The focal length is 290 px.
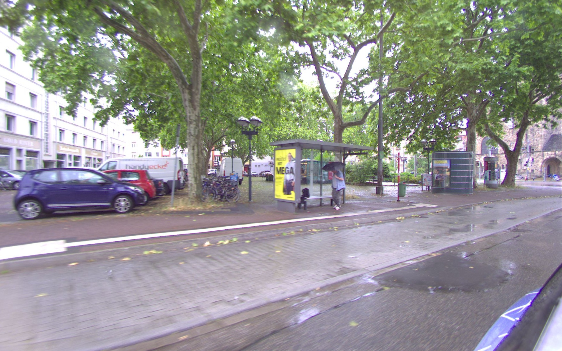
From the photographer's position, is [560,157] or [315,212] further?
[560,157]

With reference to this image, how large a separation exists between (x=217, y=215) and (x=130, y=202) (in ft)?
9.56

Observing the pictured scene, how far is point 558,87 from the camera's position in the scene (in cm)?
2451

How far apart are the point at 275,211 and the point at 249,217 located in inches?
64.9

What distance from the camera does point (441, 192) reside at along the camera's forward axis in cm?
1868

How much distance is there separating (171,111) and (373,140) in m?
19.7

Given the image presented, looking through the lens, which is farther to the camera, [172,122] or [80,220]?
[172,122]

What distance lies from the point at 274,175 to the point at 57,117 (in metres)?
40.2

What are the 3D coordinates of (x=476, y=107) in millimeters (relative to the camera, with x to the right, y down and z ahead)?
(16546, -5201, 24106)

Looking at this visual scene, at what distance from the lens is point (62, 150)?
128 ft

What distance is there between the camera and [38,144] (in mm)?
33473

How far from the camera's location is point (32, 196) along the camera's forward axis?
8432mm

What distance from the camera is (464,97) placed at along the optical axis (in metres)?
23.9

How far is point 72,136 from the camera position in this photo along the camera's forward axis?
43073 millimetres

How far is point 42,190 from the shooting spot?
336 inches

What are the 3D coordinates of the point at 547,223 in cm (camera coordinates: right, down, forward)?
(886, 163, 954)

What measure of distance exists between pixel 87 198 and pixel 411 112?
75.9ft

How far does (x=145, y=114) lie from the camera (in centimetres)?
3209

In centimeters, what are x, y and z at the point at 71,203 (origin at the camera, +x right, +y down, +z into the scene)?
(-625, 91, 881)

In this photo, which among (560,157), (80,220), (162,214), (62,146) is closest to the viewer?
(80,220)

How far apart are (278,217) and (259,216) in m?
0.63

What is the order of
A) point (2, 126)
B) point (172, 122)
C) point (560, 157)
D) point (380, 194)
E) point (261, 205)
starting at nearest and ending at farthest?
point (261, 205) < point (172, 122) < point (380, 194) < point (2, 126) < point (560, 157)

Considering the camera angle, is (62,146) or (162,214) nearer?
(162,214)
